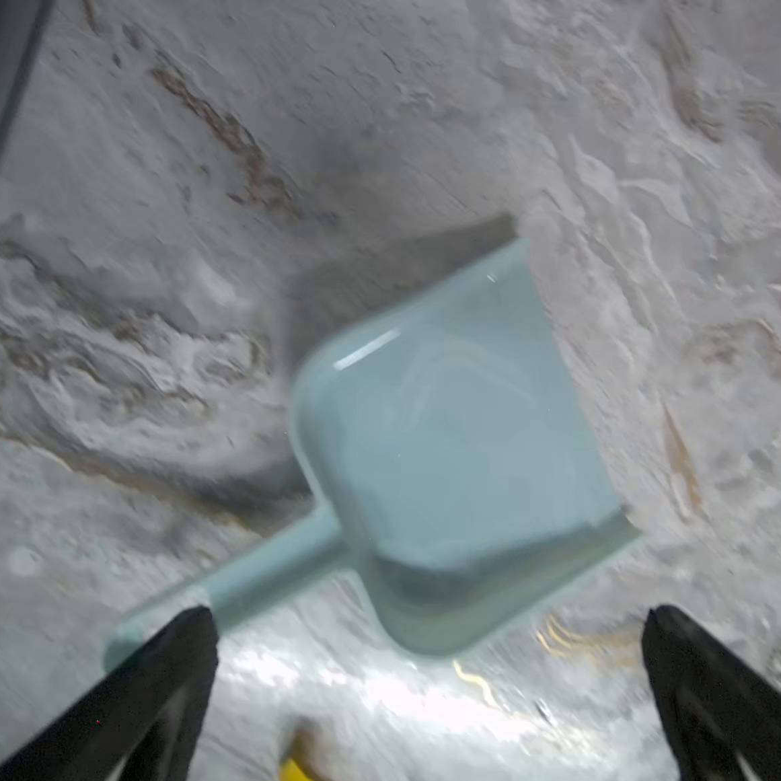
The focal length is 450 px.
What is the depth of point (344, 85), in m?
0.178
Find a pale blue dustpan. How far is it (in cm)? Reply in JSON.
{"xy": [468, 508], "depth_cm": 19.0}
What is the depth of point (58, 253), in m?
0.163
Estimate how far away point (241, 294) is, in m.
0.173
